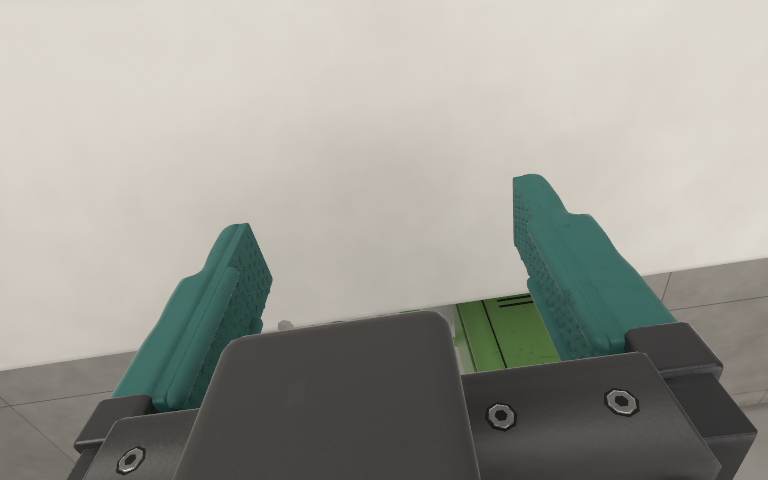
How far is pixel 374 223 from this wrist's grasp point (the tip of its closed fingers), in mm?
198

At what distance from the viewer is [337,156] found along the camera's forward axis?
319 mm

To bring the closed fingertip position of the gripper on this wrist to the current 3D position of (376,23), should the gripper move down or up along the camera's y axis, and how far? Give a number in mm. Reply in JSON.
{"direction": "up", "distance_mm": 134}

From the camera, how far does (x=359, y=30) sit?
0.270 m

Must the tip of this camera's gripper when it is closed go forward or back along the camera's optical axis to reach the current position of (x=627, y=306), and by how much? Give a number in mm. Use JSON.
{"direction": "back", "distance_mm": 69}

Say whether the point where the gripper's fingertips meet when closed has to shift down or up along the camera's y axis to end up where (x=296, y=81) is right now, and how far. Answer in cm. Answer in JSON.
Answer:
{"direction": "up", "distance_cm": 10.4}

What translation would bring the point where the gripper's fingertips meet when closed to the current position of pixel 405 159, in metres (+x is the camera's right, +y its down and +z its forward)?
(0.017, -0.059, 0.165)

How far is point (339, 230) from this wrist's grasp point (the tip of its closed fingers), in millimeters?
203

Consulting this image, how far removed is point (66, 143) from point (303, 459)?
13.81 inches

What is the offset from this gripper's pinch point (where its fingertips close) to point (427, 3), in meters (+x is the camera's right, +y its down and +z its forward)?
(0.027, -0.145, 0.106)

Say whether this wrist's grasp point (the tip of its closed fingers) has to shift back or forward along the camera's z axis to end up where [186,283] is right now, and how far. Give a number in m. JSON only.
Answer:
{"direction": "back", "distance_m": 0.031}

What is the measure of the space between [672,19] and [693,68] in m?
0.042

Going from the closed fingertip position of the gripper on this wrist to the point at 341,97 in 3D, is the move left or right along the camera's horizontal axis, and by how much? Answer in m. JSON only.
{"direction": "left", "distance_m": 0.029}

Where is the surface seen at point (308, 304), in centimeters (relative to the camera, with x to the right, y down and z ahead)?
(-7.2, 6.2, 40.4)

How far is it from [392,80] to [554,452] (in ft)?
0.885

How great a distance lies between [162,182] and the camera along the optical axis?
12.70 inches

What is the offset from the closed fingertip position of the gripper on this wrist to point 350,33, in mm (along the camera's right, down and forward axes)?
(-21, -129, 113)

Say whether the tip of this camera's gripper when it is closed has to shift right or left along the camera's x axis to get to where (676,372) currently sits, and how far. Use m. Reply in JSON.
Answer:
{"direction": "right", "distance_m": 0.052}

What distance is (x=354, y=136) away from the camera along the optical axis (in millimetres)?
311

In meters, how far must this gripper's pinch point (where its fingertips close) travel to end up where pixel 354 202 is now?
0.188
